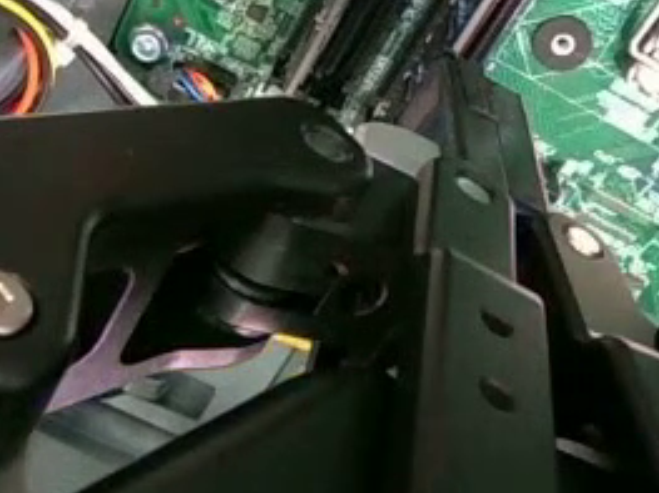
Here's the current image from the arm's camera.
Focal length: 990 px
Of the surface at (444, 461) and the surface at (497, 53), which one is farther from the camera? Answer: the surface at (497, 53)
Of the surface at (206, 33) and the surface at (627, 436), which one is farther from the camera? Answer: the surface at (206, 33)
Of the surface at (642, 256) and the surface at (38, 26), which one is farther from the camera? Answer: the surface at (642, 256)
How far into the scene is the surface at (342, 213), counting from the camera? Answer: 11cm
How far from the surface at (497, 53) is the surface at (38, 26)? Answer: 9cm
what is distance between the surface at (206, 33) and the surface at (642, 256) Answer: 11cm
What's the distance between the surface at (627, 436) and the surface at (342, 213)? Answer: 4cm
